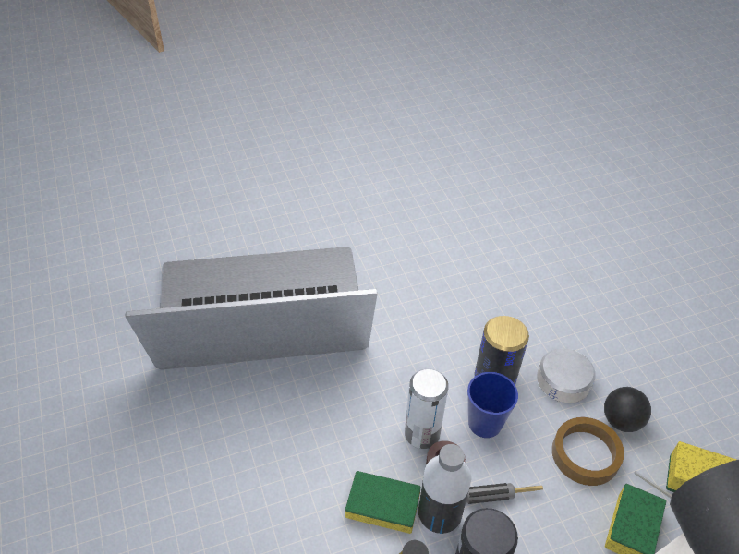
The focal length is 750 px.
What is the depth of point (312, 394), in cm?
115.1
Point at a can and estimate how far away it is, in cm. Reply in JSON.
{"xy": [502, 347], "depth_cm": 106.9}
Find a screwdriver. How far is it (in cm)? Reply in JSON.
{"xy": [496, 492], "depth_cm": 102.4}
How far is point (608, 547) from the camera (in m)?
0.99
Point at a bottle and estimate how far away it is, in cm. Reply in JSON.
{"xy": [443, 492], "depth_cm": 91.2}
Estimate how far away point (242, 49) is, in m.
1.82
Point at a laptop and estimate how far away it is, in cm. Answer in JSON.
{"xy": [258, 318], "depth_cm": 104.2}
